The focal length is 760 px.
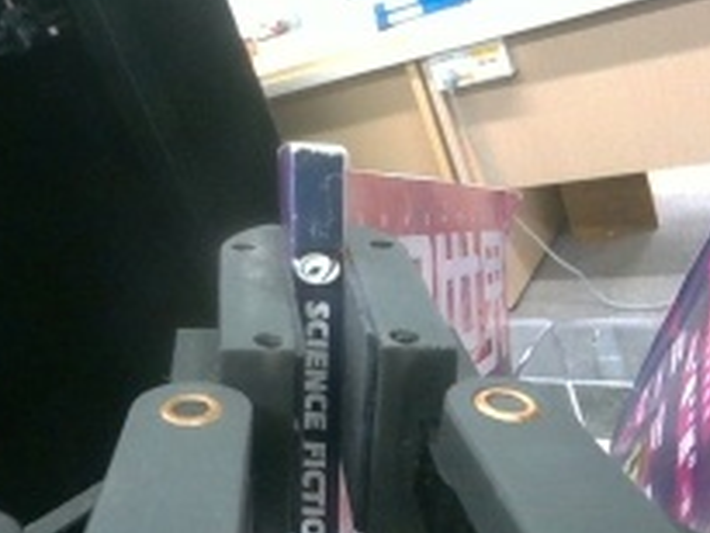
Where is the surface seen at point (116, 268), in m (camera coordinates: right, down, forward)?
(-0.515, 0.004, 1.570)

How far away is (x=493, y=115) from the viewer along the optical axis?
5.360 ft

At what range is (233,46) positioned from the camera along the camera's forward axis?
141.5 centimetres

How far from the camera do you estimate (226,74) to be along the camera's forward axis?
4.760ft

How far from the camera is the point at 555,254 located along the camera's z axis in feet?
6.491

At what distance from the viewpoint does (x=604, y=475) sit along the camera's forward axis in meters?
0.066

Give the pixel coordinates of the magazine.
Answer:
(313, 340)

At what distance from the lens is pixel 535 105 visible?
1.582 meters

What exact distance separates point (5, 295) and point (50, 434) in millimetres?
299

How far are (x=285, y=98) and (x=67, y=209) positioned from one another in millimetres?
628

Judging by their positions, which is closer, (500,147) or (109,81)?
(109,81)

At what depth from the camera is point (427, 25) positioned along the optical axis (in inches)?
62.49

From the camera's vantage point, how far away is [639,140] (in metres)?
1.540

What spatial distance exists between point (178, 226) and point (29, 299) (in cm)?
37.1

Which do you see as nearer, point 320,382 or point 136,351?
point 320,382

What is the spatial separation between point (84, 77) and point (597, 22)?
3.262ft

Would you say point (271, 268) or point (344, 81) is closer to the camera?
point (271, 268)

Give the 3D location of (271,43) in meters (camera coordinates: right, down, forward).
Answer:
(-0.229, -0.610, 2.024)
